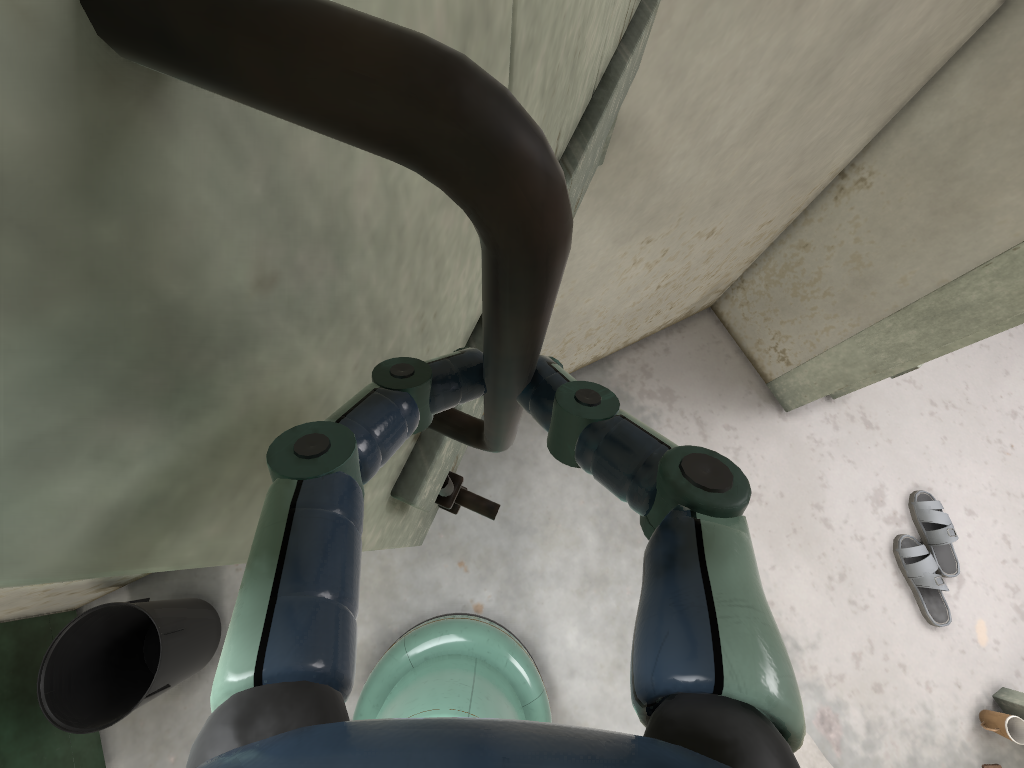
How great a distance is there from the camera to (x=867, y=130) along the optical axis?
2.916 ft

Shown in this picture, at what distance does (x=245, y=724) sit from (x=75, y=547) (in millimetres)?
42

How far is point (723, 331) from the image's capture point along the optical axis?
1.59 meters

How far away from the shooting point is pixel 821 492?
1411mm

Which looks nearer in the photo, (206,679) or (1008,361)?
(206,679)

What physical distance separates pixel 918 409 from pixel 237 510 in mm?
2057

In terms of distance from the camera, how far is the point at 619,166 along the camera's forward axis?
599 millimetres

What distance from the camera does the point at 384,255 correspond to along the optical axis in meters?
0.11

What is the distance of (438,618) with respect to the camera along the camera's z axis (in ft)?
3.85

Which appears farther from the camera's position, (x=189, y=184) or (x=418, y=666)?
(x=418, y=666)

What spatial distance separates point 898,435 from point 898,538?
0.35 m

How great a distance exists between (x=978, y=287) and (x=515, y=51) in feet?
3.93

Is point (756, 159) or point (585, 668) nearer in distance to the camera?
point (756, 159)

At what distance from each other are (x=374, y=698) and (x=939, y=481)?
5.975 ft

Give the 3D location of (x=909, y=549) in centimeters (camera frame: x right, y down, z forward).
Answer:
(119.9, 49.9, 132.7)

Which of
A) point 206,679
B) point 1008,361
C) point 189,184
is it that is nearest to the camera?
point 189,184

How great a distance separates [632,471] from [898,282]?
131.0cm

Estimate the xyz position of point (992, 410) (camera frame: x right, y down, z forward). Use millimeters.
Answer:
(1686, 93, 1543)

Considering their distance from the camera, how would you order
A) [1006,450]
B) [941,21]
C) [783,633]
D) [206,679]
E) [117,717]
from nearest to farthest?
[941,21], [117,717], [206,679], [783,633], [1006,450]

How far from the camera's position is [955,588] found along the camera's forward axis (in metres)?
1.34

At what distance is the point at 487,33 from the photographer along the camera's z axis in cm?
11.1

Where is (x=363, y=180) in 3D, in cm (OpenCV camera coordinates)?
(-2.9, -3.9, 8.5)

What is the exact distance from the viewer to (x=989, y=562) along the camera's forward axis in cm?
136.8
